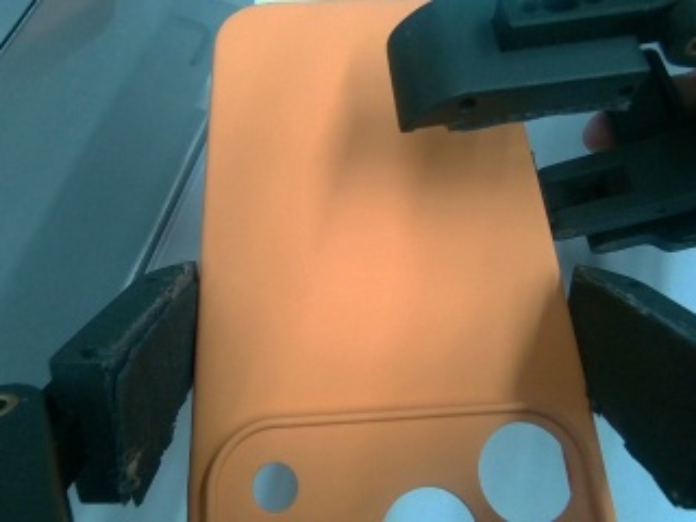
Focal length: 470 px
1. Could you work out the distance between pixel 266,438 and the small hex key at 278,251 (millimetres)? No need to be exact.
not in the image
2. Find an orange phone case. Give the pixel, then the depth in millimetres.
370,272, 86 mm
